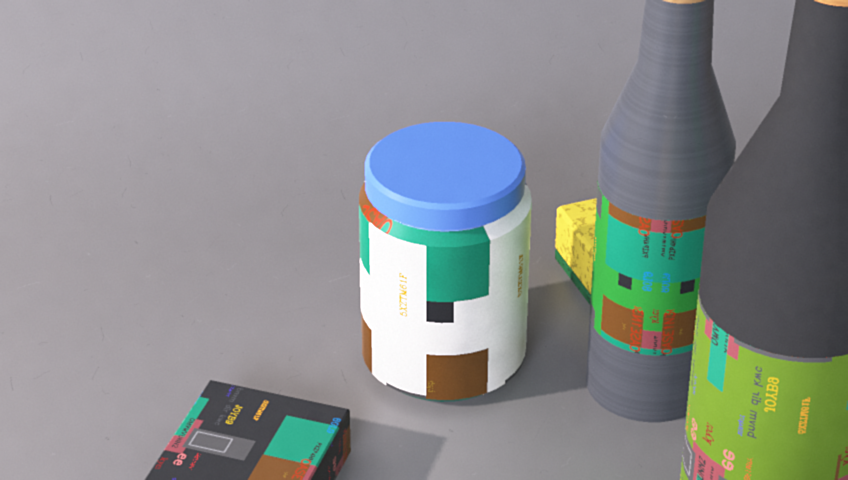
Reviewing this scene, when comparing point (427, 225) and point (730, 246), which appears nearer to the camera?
point (730, 246)

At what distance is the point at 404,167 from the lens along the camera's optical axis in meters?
0.906

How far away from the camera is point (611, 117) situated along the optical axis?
87.4 cm

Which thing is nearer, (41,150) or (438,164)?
(438,164)

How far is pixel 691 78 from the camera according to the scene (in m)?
0.846

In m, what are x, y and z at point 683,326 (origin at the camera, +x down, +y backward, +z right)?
(0.039, -0.904, 0.118)

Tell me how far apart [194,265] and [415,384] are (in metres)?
0.165

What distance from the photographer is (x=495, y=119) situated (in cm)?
116.0

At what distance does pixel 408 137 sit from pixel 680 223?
0.455 ft

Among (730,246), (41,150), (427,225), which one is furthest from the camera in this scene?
(41,150)

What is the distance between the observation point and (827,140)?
70.2 cm

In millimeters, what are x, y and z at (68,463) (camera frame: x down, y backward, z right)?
(103, -911, -163)

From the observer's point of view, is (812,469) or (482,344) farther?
(482,344)

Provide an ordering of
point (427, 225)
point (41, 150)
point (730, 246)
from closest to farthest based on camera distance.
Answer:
1. point (730, 246)
2. point (427, 225)
3. point (41, 150)

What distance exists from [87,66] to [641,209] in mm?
465

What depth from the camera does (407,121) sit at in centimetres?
115.9

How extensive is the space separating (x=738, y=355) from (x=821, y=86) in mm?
112

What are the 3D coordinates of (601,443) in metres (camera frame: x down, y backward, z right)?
(0.095, -0.922, 0.083)

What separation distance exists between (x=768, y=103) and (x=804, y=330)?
468 mm

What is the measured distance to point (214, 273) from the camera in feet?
3.391

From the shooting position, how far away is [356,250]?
3.447 feet

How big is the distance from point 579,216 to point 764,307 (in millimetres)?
298

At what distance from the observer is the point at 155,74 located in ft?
3.948
